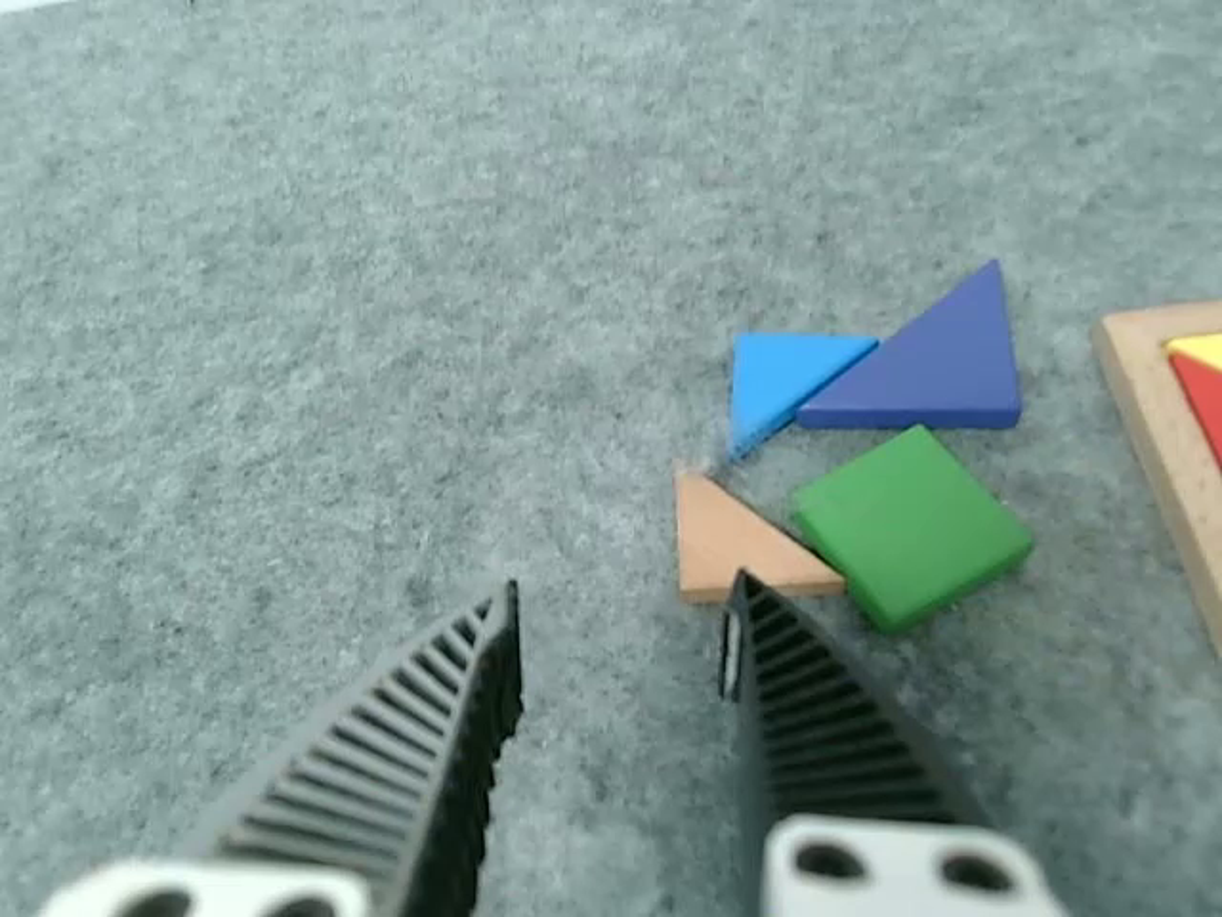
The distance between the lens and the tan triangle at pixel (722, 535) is 0.179 meters.
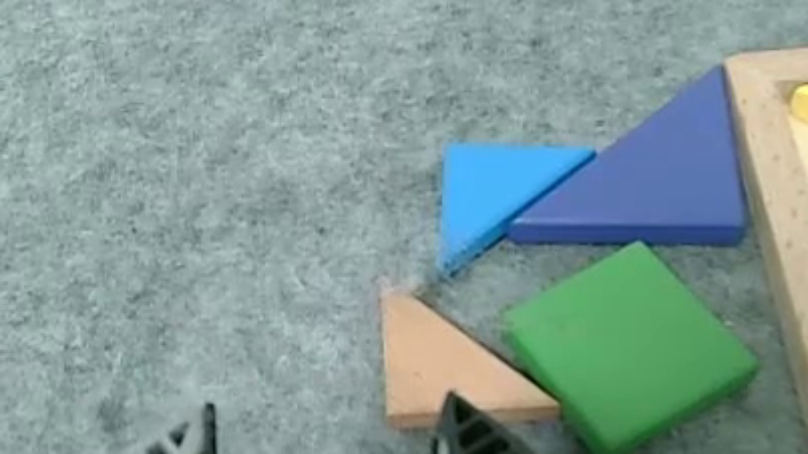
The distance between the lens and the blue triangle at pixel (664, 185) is 0.193 meters.
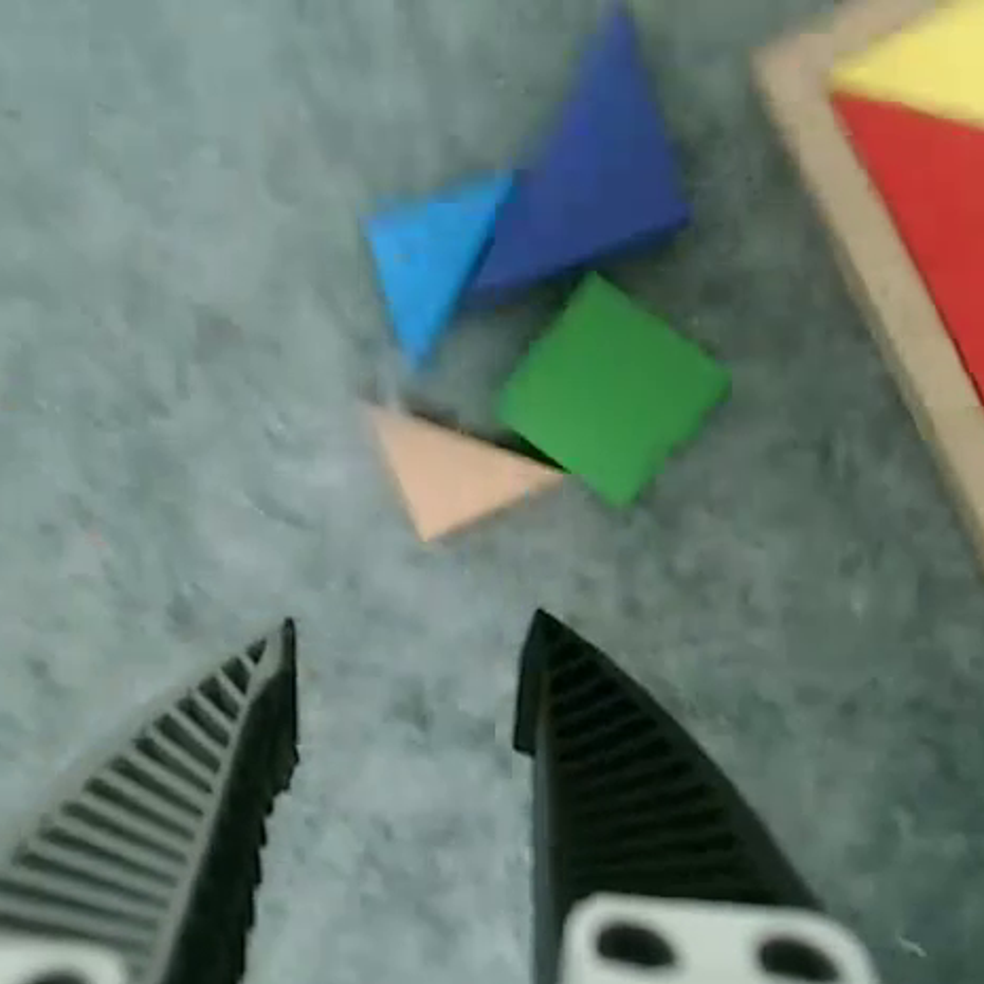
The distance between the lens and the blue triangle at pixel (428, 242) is 0.197 meters.
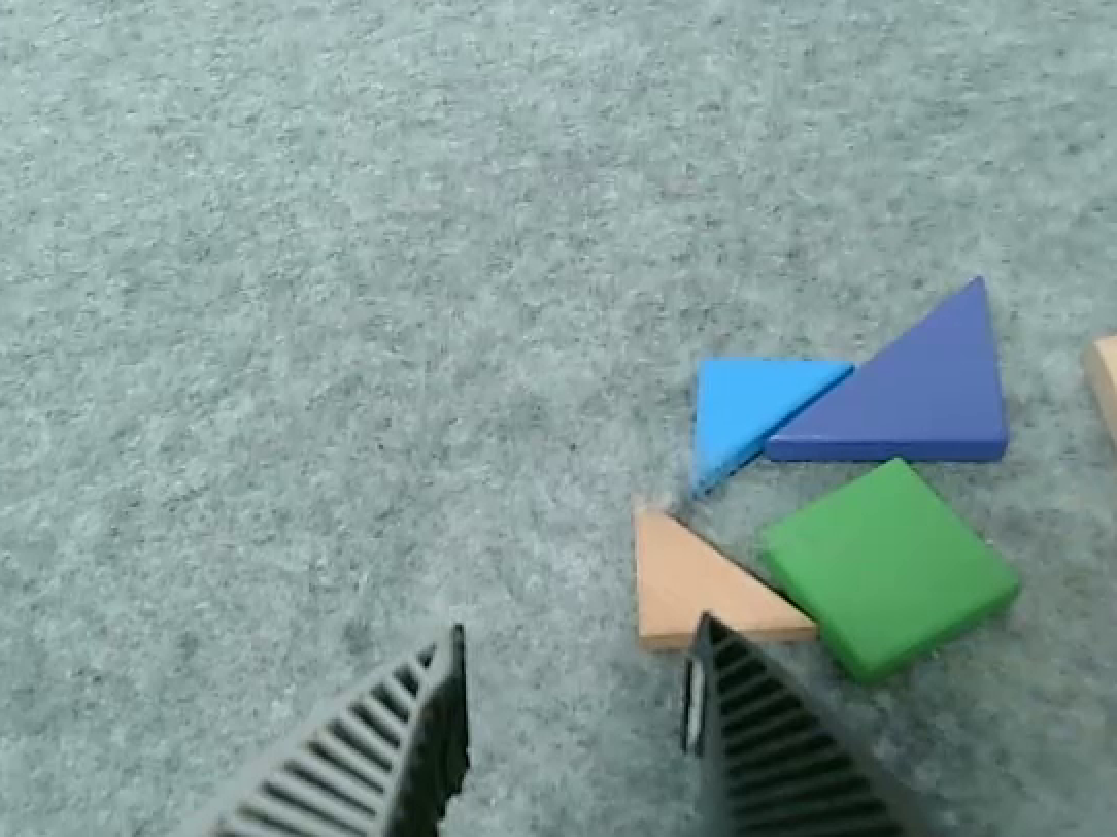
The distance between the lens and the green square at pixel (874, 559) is 0.171 meters.
